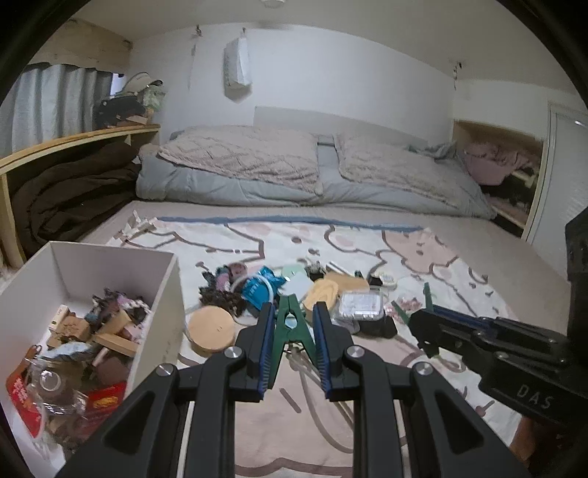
- estimated depth of pixel <390, 204>: 92 cm
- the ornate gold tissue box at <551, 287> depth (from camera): not found
- white box pixel: <110, 265>
